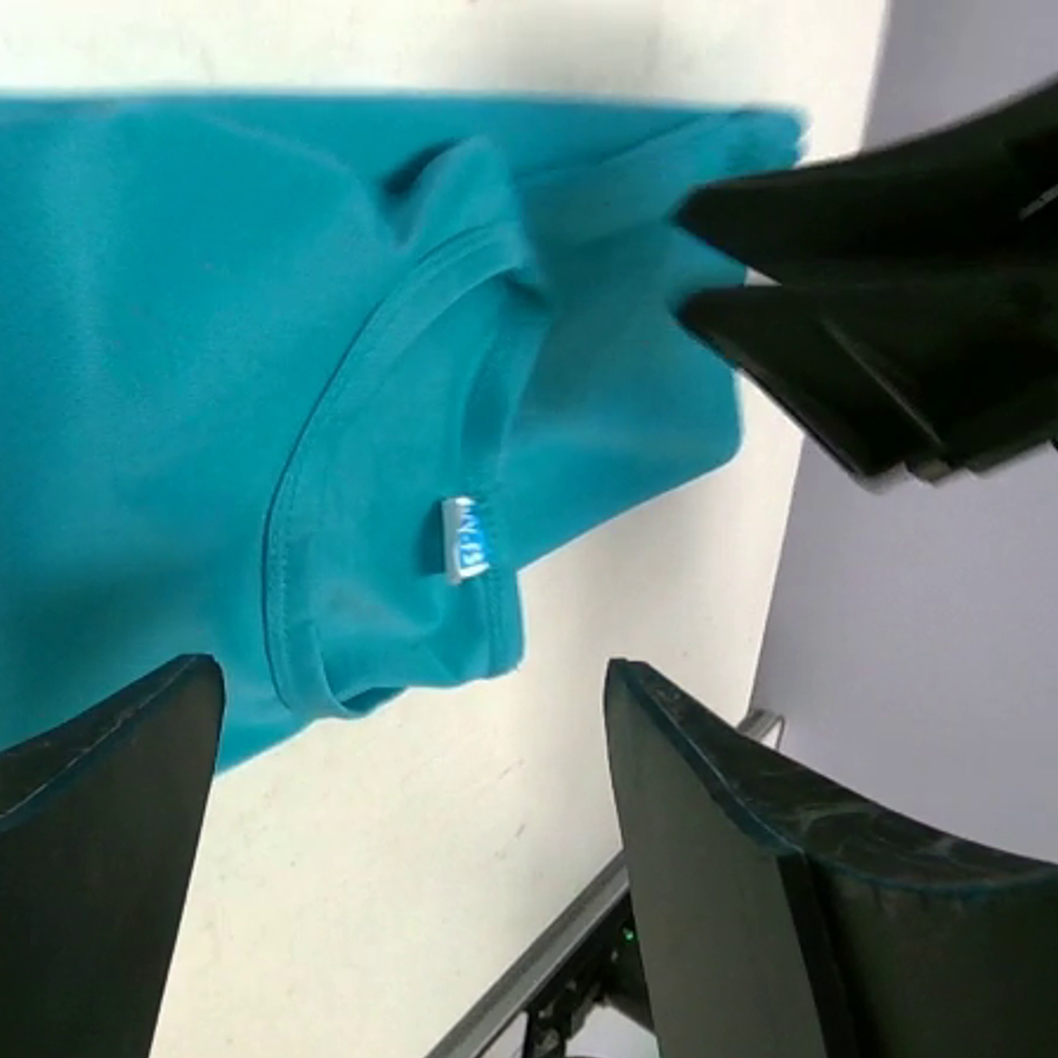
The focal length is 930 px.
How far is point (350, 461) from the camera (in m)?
0.25
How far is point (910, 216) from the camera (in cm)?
24.7
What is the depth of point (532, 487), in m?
0.36
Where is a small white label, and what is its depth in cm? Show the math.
Location: (461, 541)
Endpoints: (462, 496), (468, 578)
Size in pixels = √((468 − 462)² + (578 − 496)²) = 82 px
True size ≈ 2.7 cm
Depth = focal length × true size ÷ size in pixels = 930 × 2.7 ÷ 82 = 30.6 cm
